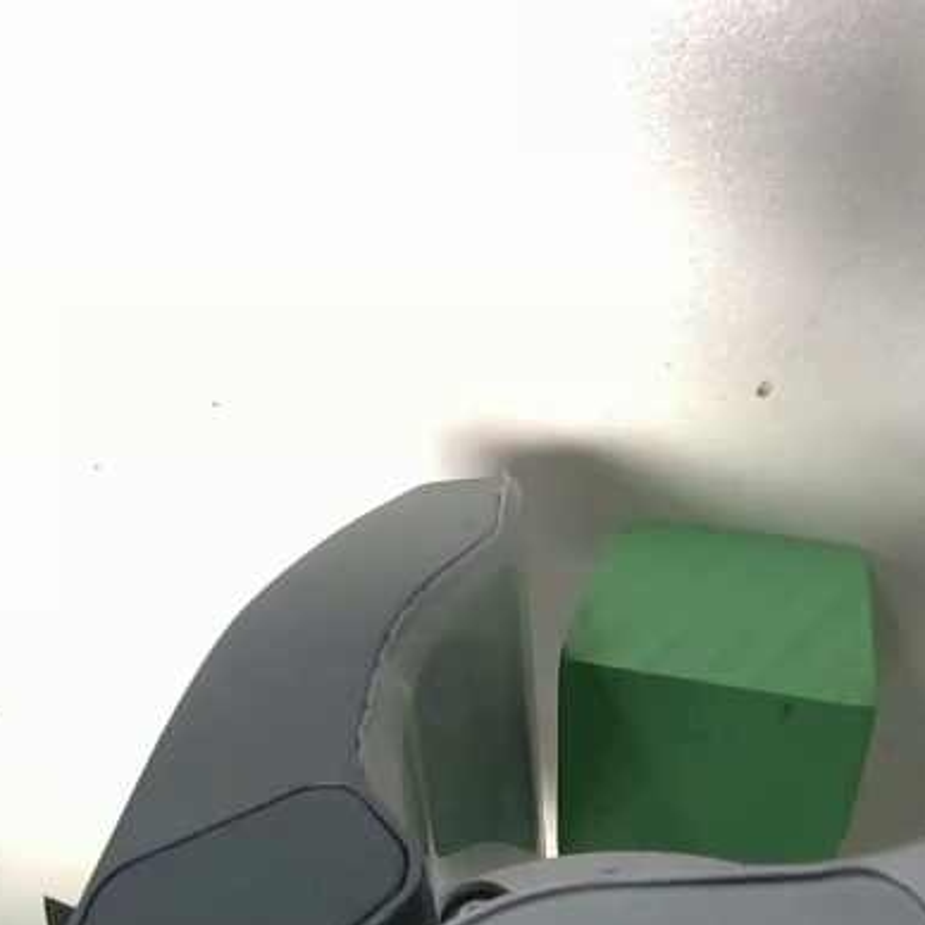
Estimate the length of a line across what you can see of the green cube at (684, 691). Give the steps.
Real span ≈ 3.9 cm
Edge pixels: (561, 685), (873, 701)
Span in the image = √((873 - 561)² + (701 - 685)²) = 312 px
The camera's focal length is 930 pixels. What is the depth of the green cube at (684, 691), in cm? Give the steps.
Distance = focal length · real span / span in the image = 930 · 3.9 / 312 = 11.6 cm
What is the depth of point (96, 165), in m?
0.15
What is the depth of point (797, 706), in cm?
11.5
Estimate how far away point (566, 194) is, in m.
0.13
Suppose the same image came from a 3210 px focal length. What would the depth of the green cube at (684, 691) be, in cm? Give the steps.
Distance = focal length · real span / span in the image = 3210 · 3.9 / 312 = 40.1 cm
